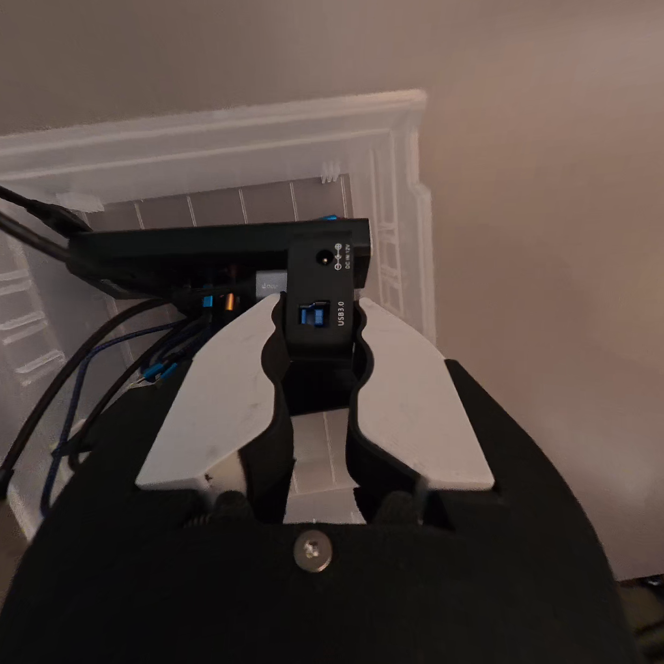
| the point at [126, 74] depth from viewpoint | 0.188 m |
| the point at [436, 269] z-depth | 0.247 m |
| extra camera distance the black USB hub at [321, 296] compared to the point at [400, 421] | 0.038 m |
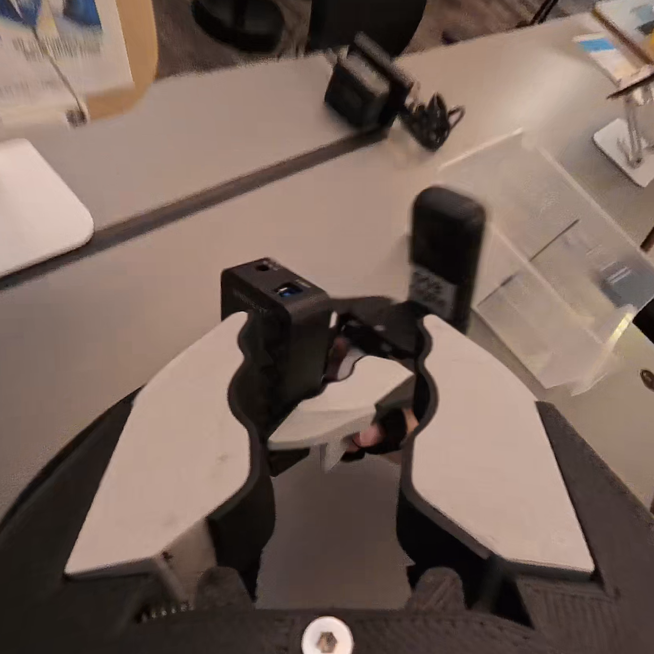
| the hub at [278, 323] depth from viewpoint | 0.178 m |
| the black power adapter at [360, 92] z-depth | 0.591 m |
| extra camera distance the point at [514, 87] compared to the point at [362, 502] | 0.582 m |
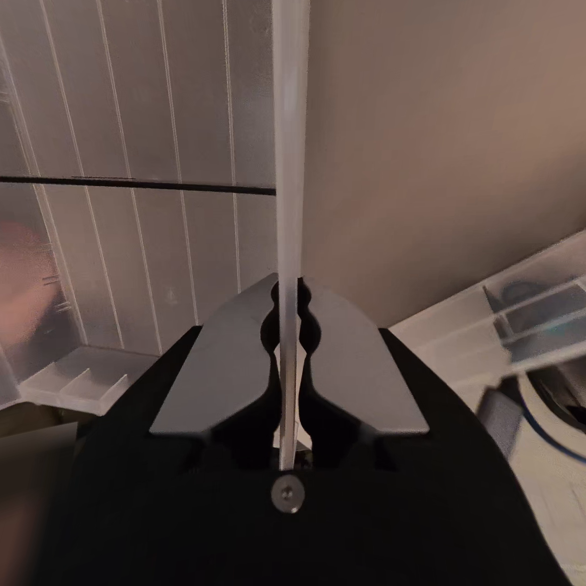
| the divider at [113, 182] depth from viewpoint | 0.181 m |
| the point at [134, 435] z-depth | 0.063 m |
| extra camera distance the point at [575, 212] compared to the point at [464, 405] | 0.109 m |
